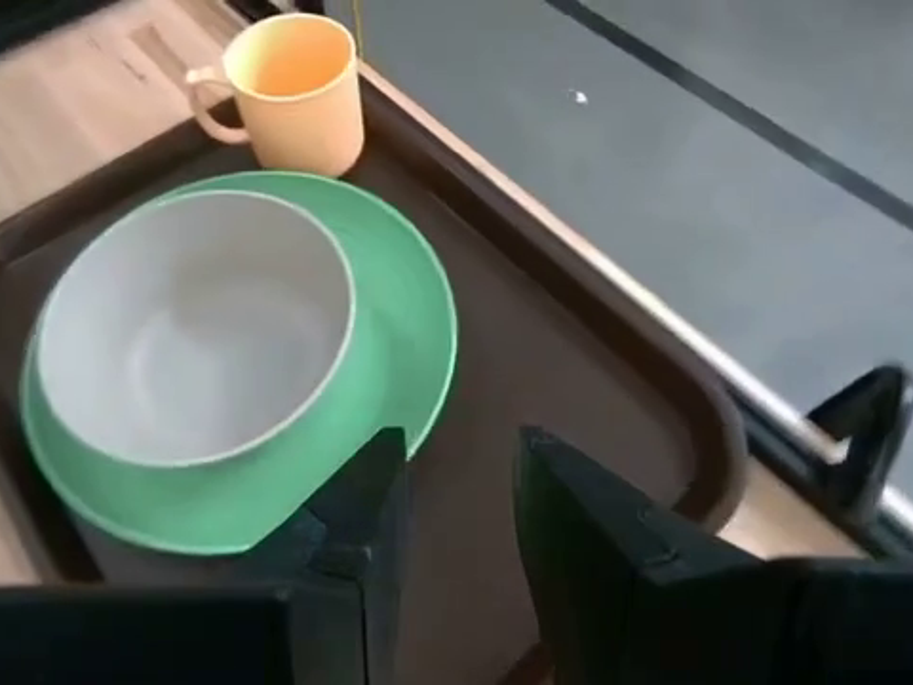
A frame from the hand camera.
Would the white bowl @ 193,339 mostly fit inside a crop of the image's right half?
no

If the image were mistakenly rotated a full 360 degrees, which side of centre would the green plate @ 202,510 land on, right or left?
left

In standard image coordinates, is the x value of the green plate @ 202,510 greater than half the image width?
no

